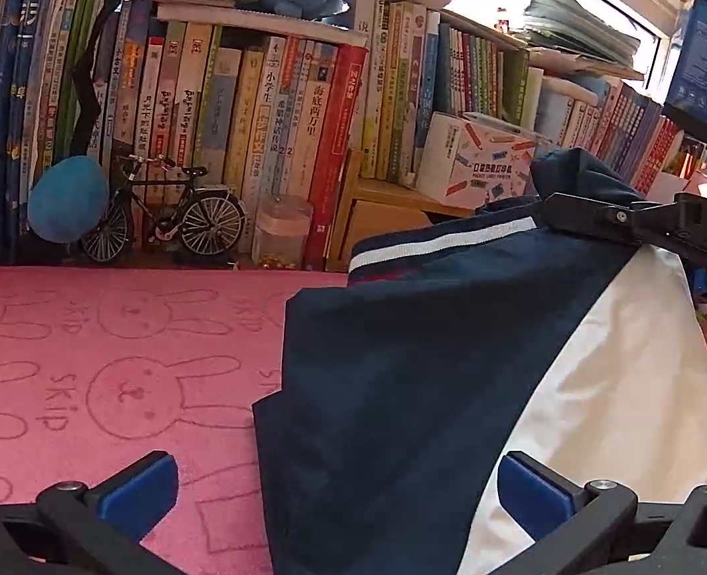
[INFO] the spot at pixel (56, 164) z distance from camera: 34.5 cm
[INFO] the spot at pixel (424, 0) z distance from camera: 47.1 cm
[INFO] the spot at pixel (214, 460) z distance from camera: 23.5 cm
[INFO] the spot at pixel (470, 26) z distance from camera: 50.9 cm
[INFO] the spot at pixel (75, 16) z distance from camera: 32.3 cm
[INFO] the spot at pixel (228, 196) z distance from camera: 45.4 cm
